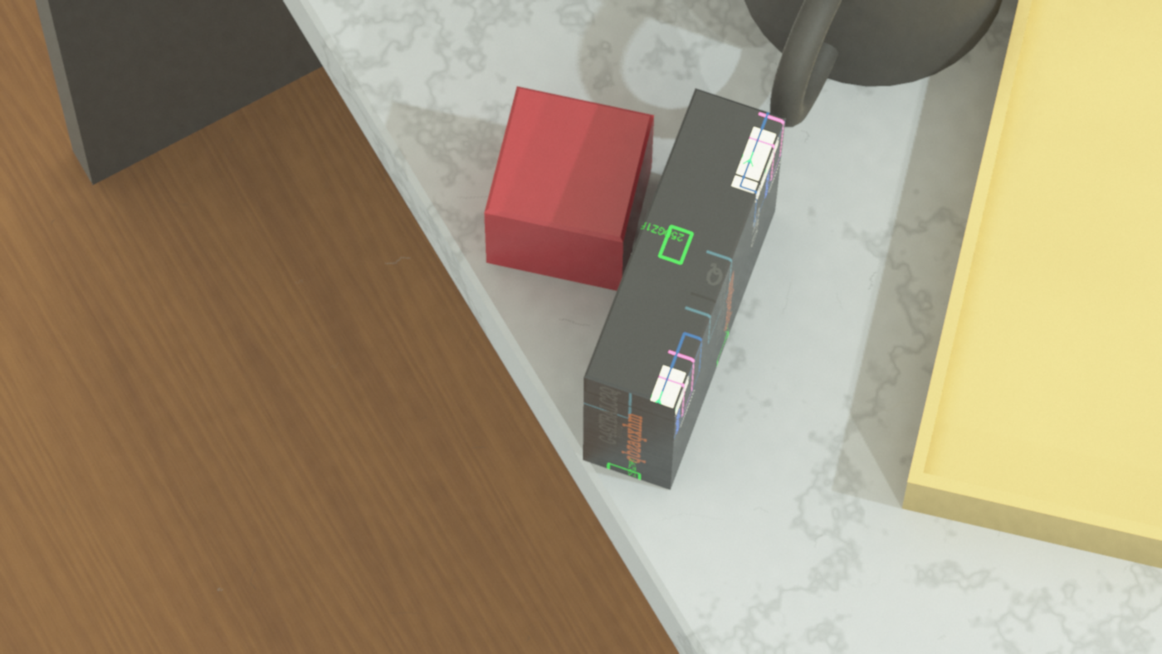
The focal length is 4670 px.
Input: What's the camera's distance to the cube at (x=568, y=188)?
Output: 1.39 metres
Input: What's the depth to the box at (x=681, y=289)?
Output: 1.35 metres
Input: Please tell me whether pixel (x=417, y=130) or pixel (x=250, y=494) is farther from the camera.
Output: pixel (x=250, y=494)
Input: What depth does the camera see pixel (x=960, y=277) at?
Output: 1.40 metres
